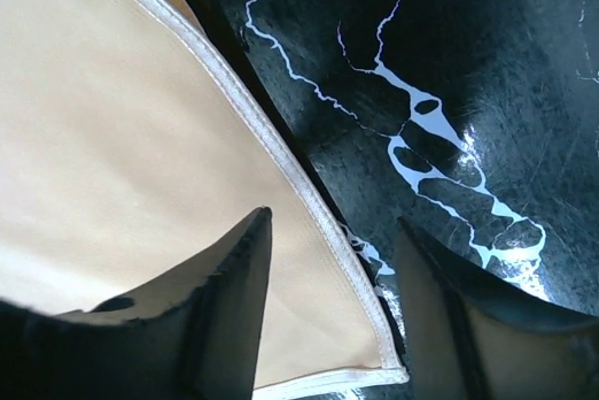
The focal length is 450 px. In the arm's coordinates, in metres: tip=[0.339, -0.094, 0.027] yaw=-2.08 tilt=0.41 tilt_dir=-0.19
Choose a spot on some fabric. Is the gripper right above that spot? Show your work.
Fabric: pixel (117, 146)
Going straight down, the gripper lands at: (334, 195)
Gap right in the picture ≈ -0.080 m
Gap up in the picture ≈ 0.016 m
Picture right, in the arm's axes = (cos(yaw), sin(yaw)) = (cos(-2.08), sin(-2.08)) = (-0.487, -0.873)
Picture up, in the arm's axes = (-sin(yaw), cos(yaw)) = (0.873, -0.487)
Move = gap right × picture right + gap up × picture up = -0.080 × (-0.487, -0.873) + 0.016 × (0.873, -0.487) = (0.053, 0.062) m
New position = tip + move = (0.339, -0.094) + (0.053, 0.062) = (0.392, -0.032) m
Length of the move = √(0.053² + 0.062²) = 0.082 m
Lined up (within 0.02 m)? 0.082 ≥ 0.02, so no
